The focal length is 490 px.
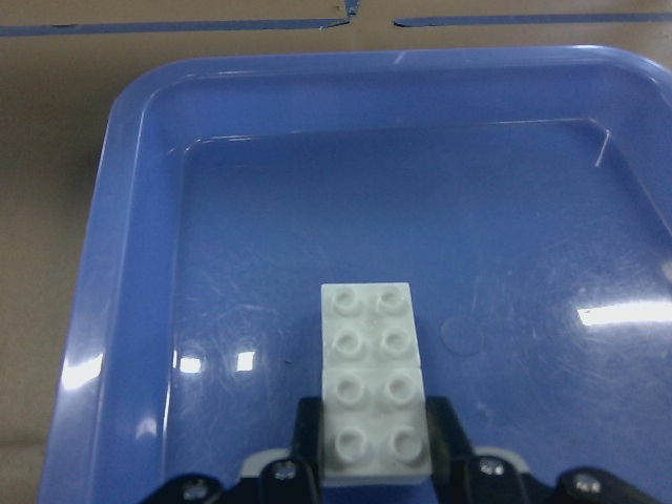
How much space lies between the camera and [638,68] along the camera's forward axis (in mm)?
239

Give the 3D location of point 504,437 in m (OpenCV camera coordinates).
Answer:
(0.056, 0.065, 0.167)

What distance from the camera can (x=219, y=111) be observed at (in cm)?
23.3

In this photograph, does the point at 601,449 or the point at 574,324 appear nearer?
the point at 601,449

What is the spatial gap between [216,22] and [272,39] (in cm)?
3.9

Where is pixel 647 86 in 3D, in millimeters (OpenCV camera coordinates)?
(149, -79, 236)

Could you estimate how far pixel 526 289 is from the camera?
0.200 m

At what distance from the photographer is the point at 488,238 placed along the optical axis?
0.213 m

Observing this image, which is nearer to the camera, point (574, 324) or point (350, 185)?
point (574, 324)

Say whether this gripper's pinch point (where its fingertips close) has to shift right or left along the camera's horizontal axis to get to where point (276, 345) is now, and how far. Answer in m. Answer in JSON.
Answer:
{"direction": "left", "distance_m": 0.035}

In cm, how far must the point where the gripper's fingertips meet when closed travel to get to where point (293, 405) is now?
3.0

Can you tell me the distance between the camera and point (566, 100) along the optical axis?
252 millimetres

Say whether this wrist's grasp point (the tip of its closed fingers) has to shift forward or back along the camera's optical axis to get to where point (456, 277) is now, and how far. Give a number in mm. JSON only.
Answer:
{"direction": "forward", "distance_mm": 42}

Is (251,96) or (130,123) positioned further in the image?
(251,96)

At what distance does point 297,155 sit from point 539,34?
0.616 ft

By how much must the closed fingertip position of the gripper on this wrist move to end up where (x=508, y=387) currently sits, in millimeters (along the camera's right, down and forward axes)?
(50, -9, 17)

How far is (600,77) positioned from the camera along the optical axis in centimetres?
24.5

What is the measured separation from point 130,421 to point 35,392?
45mm

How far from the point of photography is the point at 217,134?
24.0 centimetres

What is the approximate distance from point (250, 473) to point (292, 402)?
2.22 inches

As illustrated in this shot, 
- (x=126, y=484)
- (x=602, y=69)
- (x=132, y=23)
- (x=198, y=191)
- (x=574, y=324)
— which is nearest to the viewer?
(x=126, y=484)

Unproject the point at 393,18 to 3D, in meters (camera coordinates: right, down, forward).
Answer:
(0.033, -0.148, 0.312)

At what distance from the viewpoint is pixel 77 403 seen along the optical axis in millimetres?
139

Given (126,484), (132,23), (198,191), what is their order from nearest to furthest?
1. (126,484)
2. (198,191)
3. (132,23)

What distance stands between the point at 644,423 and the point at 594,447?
2.2cm

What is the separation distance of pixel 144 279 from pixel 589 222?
0.629ft

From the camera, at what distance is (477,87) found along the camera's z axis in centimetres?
24.1
